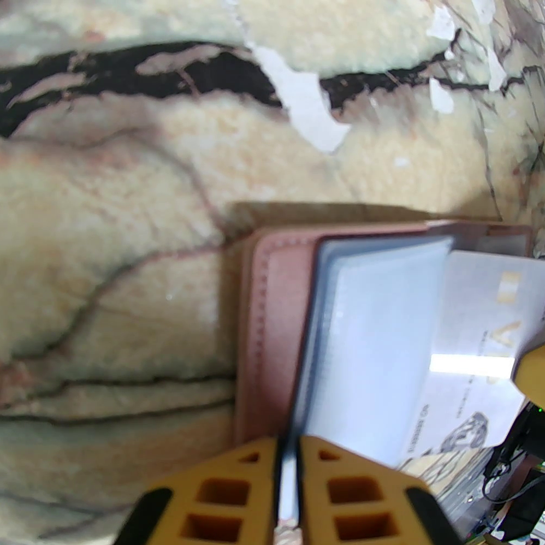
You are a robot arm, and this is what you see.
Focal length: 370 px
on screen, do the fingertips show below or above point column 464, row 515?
above
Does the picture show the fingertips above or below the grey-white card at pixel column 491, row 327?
below
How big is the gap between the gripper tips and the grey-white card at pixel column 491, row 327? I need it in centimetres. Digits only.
8.1
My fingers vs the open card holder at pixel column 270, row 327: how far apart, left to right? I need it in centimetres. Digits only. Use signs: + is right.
0.1
